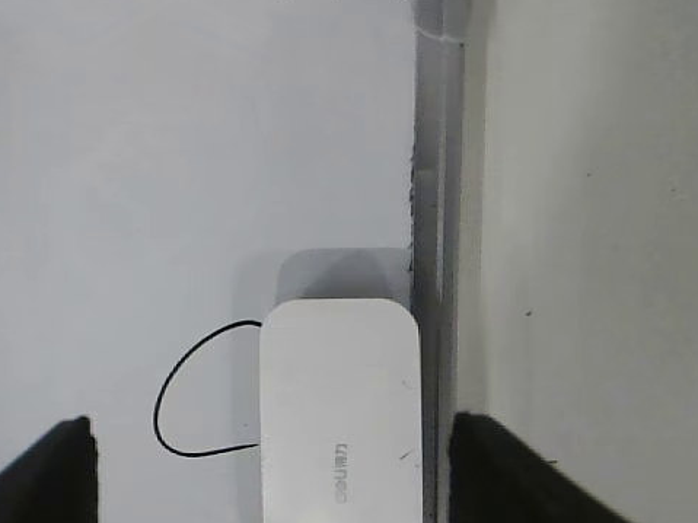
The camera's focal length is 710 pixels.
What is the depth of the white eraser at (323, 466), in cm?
27.9
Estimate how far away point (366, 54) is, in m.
0.286
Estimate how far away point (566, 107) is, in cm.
28.9
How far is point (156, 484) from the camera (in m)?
0.310
